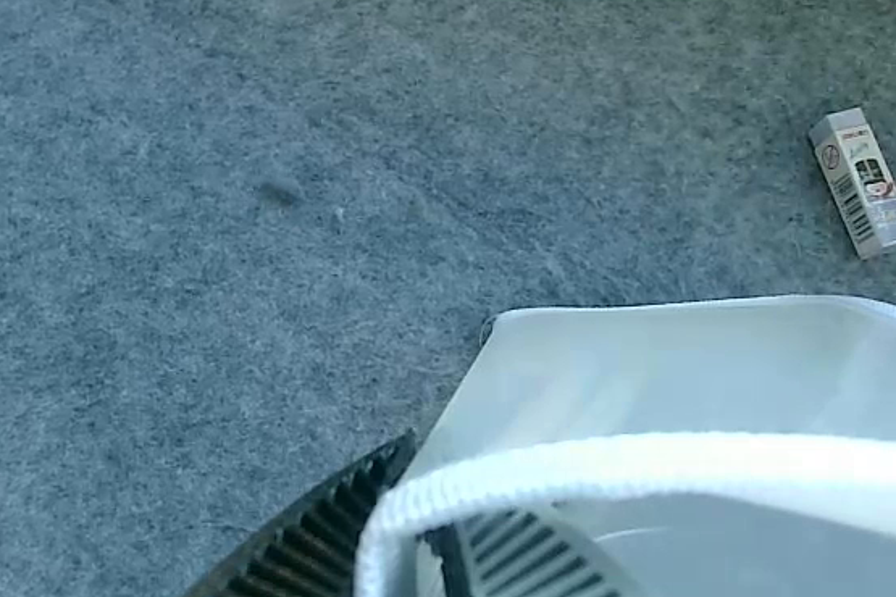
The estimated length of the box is 5.8cm.
